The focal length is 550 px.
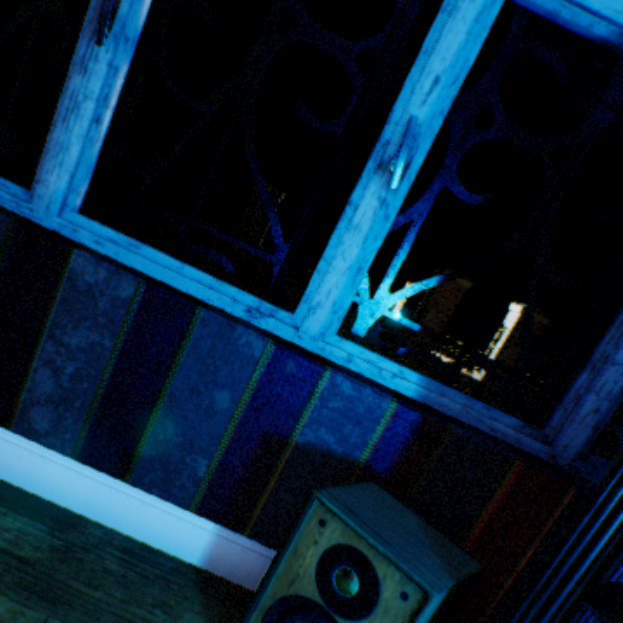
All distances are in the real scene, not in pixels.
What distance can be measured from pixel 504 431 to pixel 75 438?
4.37 feet

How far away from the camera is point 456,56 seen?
160 centimetres

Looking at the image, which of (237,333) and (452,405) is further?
(452,405)

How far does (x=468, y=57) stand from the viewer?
5.36ft

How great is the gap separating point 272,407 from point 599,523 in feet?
2.99

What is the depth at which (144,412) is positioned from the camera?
1.62 metres

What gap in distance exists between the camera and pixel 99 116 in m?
1.63

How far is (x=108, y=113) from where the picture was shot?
1635 millimetres

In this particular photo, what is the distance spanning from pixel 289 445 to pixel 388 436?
29 centimetres

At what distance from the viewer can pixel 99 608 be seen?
1.32 m

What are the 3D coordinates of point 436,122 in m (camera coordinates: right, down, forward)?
(0.33, -0.51, 1.65)

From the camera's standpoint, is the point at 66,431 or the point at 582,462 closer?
the point at 66,431

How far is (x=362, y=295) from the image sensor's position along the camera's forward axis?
1.96m

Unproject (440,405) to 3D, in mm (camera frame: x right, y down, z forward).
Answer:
(390, 303, 1730)

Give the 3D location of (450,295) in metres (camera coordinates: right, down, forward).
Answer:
(3.71, -0.32, 15.72)

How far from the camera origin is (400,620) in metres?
1.11

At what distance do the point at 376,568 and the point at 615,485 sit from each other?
50cm

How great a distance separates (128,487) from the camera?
165cm

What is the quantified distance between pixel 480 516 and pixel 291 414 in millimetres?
659

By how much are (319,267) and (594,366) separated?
0.88 m
